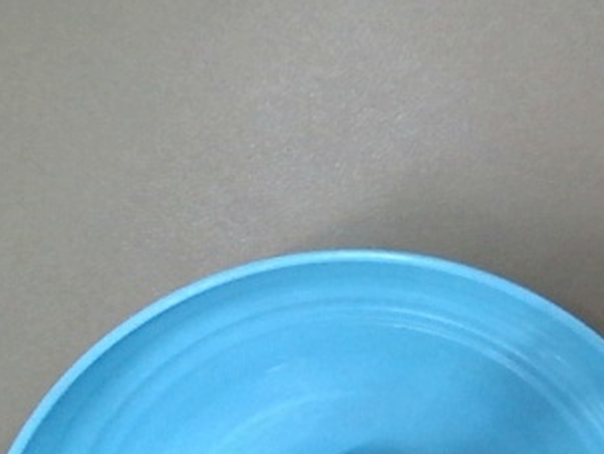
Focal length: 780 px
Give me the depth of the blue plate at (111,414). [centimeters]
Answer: roughly 21.4 centimeters
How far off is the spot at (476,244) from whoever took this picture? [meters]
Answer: roughly 0.216 meters
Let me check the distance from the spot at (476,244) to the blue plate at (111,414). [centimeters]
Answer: roughly 11.0 centimeters
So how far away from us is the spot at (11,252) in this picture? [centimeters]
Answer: roughly 22.8 centimeters
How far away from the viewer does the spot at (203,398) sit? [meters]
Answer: roughly 0.216 meters
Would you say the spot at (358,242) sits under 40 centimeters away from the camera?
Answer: yes
